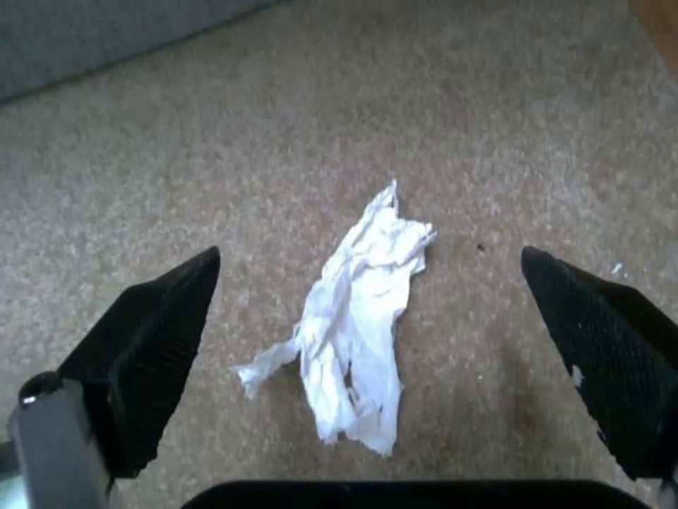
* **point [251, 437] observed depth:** 172mm
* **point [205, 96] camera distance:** 228mm
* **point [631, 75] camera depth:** 233mm
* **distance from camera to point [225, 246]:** 200mm
